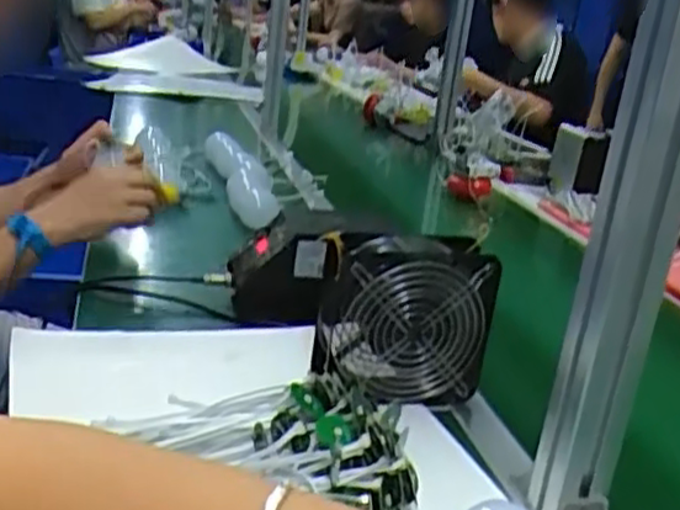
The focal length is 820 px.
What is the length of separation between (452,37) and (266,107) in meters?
0.81

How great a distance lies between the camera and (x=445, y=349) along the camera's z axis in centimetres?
74.6

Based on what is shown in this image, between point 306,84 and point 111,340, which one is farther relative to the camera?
point 306,84

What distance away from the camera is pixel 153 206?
3.008 feet

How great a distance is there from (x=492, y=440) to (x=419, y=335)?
14.0 centimetres

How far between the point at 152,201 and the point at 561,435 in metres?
0.52

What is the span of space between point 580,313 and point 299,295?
0.33 metres

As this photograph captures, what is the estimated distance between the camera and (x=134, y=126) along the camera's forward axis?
2.05m

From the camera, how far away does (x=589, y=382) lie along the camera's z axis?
1.943ft

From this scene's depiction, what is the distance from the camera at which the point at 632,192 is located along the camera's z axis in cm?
53.7

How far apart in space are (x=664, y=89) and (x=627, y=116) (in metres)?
0.03

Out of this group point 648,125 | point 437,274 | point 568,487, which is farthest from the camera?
point 437,274

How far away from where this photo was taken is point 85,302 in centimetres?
91.3

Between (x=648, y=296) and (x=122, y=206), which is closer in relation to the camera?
(x=648, y=296)

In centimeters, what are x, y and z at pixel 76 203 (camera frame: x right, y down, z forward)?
(-28.7, -5.6, 88.6)

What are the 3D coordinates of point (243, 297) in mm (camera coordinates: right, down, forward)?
(-107, 47, 902)

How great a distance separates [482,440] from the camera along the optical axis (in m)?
0.80

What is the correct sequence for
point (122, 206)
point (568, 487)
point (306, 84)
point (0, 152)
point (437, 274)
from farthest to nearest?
point (0, 152)
point (306, 84)
point (122, 206)
point (437, 274)
point (568, 487)

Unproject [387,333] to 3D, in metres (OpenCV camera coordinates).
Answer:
(0.044, 0.072, 0.755)

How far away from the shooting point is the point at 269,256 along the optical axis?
925 millimetres

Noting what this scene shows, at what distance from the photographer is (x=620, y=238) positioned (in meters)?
0.55

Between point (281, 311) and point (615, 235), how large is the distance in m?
0.39

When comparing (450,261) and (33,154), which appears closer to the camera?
(450,261)
